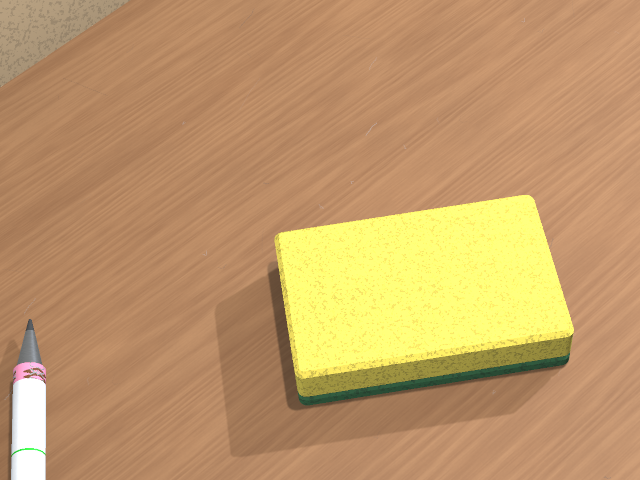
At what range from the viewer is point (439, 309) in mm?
517

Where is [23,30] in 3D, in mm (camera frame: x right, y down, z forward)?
(-141, -99, 626)

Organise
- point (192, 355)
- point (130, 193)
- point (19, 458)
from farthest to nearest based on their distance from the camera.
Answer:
point (130, 193) > point (192, 355) > point (19, 458)

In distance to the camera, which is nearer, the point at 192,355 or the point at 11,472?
the point at 11,472

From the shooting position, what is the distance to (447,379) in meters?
0.521

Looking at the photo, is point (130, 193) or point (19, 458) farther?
point (130, 193)

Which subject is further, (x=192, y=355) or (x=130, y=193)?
(x=130, y=193)

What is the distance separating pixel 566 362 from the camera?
524mm

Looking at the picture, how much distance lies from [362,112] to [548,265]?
0.132m

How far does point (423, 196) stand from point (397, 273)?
0.064m

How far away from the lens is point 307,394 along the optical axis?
0.514 metres

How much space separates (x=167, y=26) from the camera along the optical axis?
65.4cm

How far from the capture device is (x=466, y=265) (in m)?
0.528

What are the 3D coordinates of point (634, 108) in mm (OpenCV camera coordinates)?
(144, -60, 603)

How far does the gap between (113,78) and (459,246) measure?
0.203m

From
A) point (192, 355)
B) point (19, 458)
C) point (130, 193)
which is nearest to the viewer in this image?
point (19, 458)

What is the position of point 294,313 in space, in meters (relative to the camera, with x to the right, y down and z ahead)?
(-0.010, 0.029, 0.520)

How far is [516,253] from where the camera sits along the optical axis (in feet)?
1.739

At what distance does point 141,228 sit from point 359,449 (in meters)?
0.146

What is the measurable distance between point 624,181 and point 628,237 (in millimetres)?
30

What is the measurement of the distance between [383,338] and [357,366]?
16 mm

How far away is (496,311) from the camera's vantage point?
0.514m

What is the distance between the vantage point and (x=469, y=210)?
544 millimetres
